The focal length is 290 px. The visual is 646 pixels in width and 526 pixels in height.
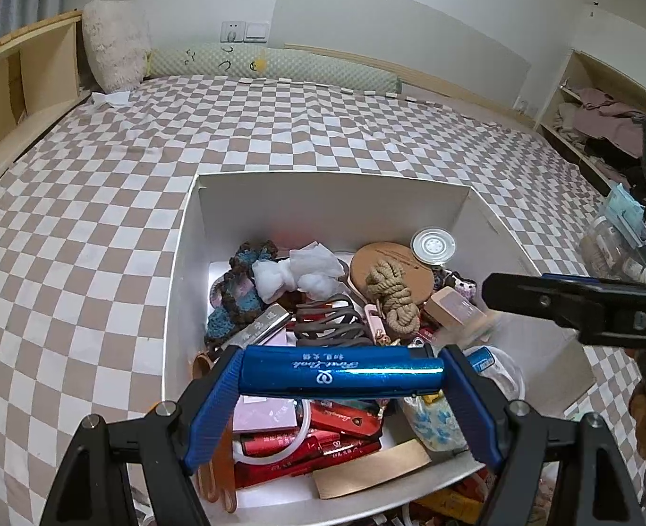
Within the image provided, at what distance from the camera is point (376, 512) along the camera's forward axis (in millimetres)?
91

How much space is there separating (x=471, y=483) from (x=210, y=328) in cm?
27.3

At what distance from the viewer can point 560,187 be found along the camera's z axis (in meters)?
0.722

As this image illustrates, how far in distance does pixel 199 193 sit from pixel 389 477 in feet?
0.919

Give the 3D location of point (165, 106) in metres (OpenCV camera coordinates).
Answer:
(-0.391, -0.382, 0.559)

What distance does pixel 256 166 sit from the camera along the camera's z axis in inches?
17.71

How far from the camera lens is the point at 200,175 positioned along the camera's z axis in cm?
23.5

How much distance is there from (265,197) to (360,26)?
38.41 inches

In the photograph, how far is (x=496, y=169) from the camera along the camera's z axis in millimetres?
657

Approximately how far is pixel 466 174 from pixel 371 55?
2.248 ft

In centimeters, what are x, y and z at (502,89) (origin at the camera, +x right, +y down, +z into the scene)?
(83.2, -83.6, 100.1)

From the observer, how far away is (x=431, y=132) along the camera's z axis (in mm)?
714

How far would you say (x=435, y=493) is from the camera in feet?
0.555

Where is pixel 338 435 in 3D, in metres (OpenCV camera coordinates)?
(0.011, 0.136, 0.200)

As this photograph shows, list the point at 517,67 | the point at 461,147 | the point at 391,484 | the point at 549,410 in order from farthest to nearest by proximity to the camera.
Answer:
the point at 517,67, the point at 461,147, the point at 549,410, the point at 391,484

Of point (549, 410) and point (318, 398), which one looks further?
point (549, 410)

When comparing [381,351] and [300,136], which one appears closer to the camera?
[381,351]

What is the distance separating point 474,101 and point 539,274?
4.007ft

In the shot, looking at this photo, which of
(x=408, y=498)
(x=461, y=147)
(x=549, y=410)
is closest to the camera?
(x=408, y=498)

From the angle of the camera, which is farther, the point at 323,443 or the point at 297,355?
the point at 323,443

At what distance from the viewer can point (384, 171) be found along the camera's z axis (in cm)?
50.5

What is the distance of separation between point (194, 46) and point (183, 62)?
7.3 centimetres

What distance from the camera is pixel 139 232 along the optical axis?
32.1 cm
